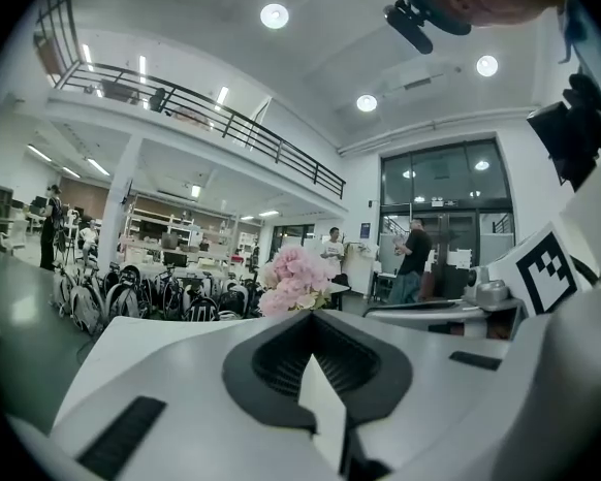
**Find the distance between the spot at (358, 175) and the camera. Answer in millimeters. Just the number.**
4535

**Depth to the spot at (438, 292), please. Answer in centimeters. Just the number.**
279.8

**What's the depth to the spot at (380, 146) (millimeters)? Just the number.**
3809

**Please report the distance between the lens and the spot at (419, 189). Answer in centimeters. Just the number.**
343.0

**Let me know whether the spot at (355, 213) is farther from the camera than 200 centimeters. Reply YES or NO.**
YES

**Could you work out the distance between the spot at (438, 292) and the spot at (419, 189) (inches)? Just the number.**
106.4

